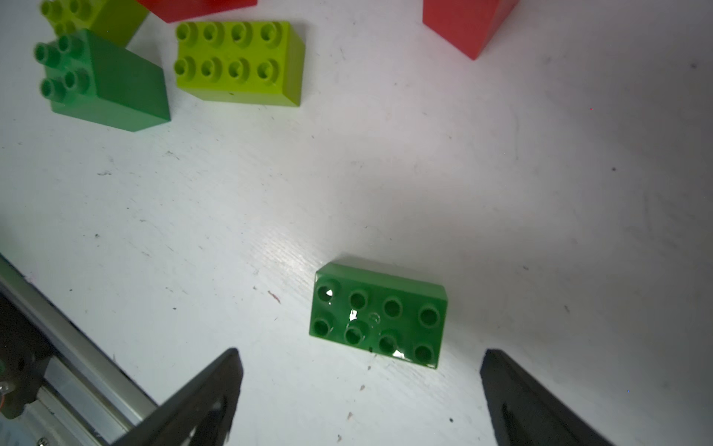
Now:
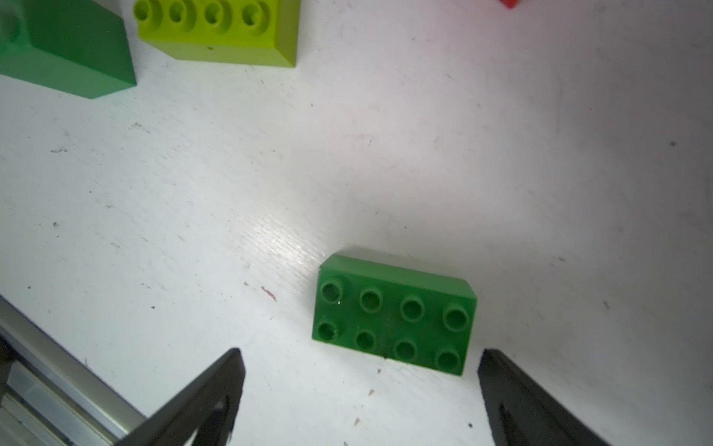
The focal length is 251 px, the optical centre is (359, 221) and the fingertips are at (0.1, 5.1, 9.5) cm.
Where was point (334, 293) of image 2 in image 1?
[327, 294]
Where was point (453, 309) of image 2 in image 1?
[427, 308]
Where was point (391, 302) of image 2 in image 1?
[375, 302]
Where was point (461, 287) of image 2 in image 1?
[436, 289]
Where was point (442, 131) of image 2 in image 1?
[421, 158]
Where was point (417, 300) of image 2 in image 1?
[397, 301]
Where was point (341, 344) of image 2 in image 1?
[333, 340]
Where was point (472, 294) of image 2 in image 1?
[444, 296]
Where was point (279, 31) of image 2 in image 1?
[286, 81]
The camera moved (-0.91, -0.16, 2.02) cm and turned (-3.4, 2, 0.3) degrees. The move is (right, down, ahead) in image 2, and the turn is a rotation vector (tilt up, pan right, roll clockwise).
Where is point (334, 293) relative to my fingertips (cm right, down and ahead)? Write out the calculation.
Match in image 1: (327, 294)
Lens distortion: small
Corrected for the turn = (327, 294) rotated by (3.4, -2, -0.3) degrees = (319, 279)
Shift in x = 319 − 334 = -15 px
Pixels from centre = 319 − 359 = -40 px
Depth = (focal length × move right − pixels from centre × move ahead) ÷ shift = (251 × (-0.91) − (-40) × 2.02) ÷ (-15) = (-228.41 − (-80.8)) ÷ (-15) = -147.61 ÷ (-15) = 9.8 cm
Right of the camera ≈ -1.0 cm
Down from the camera ≈ 2.6 cm
Offset = (right, down, depth) − fingertips = (-1.0, 2.6, 9.8) − (0.1, 5.1, 9.5) = (-1.1, -2.5, 0.3) cm
Is that point where the fingertips would close? no
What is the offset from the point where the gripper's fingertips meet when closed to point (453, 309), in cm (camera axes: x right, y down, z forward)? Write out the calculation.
Match in image 1: (427, 308)
Lens distortion: small
Corrected for the turn = (427, 308) rotated by (3.4, -2, -0.3) degrees = (417, 291)
Shift in x = 417 − 453 = -36 px
Pixels from centre = 417 − 359 = 58 px
Depth = (focal length × move right − pixels from centre × move ahead) ÷ shift = (251 × (-0.91) − 58 × 2.02) ÷ (-36) = (-228.41 − 117.16) ÷ (-36) = -345.57 ÷ (-36) = 9.6 cm
Right of the camera ≈ 3.6 cm
Down from the camera ≈ 3.1 cm
Offset = (right, down, depth) − fingertips = (3.6, 3.1, 9.6) − (0.1, 5.1, 9.5) = (3.5, -2.0, 0.1) cm
Is that point where the fingertips would close? maybe
